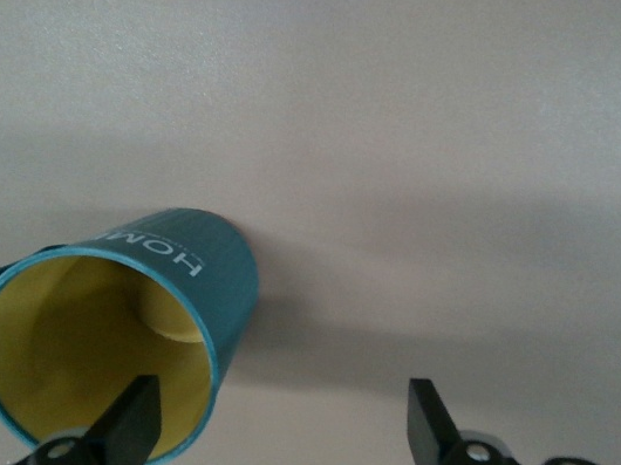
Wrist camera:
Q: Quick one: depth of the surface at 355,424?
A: 255 millimetres
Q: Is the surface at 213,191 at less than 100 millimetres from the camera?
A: no
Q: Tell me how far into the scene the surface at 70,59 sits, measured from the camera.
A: 220 millimetres
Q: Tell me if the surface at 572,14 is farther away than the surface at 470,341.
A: no
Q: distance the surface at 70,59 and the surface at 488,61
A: 201 millimetres
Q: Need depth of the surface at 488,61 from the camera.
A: 209 millimetres
